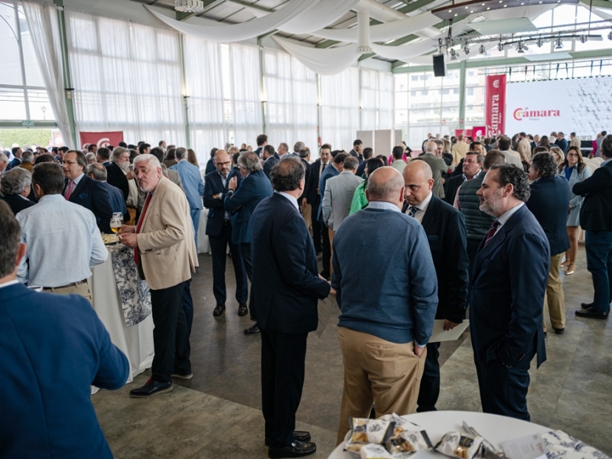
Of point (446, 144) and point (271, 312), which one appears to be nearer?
point (271, 312)

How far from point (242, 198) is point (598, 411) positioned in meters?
2.99

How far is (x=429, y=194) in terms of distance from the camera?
2607 mm

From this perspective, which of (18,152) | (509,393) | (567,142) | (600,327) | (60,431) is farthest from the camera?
(567,142)

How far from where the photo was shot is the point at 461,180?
4883 mm

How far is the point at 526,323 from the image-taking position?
6.41 ft

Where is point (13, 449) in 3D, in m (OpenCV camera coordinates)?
(-0.73, 0.55, 1.20)

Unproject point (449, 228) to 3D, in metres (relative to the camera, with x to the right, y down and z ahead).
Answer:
(0.74, -0.01, 2.49)

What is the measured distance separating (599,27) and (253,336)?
1436 centimetres

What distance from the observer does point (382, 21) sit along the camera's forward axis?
12.5m

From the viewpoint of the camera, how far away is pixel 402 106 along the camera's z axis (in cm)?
2294

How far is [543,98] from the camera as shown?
17.0 metres

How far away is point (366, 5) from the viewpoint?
1093cm

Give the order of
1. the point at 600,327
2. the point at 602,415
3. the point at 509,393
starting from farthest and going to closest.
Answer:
the point at 600,327 > the point at 602,415 > the point at 509,393

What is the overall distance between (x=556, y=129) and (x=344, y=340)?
17747 mm

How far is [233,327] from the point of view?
4.45 m

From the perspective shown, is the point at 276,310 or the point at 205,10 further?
the point at 205,10

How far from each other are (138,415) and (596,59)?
817 inches

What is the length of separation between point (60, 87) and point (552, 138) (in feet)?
41.7

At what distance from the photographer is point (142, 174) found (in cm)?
302

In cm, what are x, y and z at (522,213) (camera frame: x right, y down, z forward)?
(93, -7, 208)

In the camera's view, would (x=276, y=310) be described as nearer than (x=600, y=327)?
Yes

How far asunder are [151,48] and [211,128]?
8.60ft
